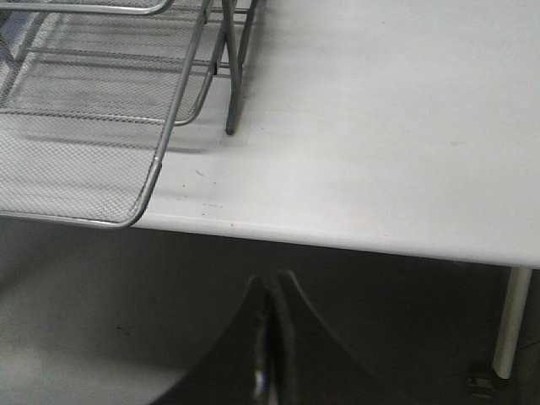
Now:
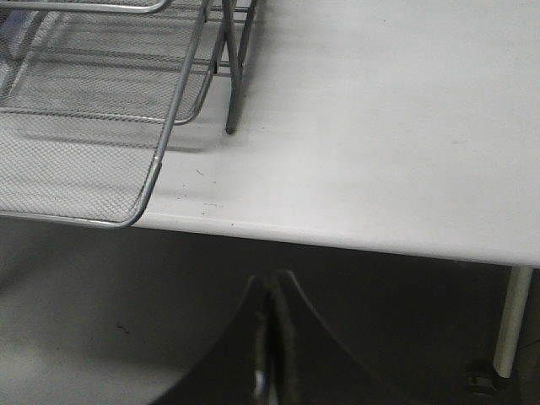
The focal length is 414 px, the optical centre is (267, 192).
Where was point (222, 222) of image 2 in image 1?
[222, 222]
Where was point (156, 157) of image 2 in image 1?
[156, 157]
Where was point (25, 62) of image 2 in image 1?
[26, 63]
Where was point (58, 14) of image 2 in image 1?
[59, 15]
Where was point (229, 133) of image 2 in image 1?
[228, 134]
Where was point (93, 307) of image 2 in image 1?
[92, 308]
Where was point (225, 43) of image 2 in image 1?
[225, 44]
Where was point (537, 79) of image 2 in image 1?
[535, 80]
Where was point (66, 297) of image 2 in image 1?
[65, 298]
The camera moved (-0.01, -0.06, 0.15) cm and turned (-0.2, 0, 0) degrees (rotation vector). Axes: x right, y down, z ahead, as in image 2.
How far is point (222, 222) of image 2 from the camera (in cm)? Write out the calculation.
Same point in image 1: (222, 222)
Lens distortion: small
With the camera's turn undone = (222, 222) rotated by (0.2, 0, 0) degrees = (222, 221)
Parallax in y = 221 - 222 = -1 px, too small to triangulate
Depth by eye ≈ 41.1 cm
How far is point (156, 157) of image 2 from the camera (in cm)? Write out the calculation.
Same point in image 1: (156, 157)
Lens distortion: small
With the camera's turn undone = (156, 157) rotated by (0.2, 0, 0) degrees = (156, 156)
Parallax in y = 156 - 157 = -1 px, too small to triangulate
Depth by eye ≈ 29.9 cm
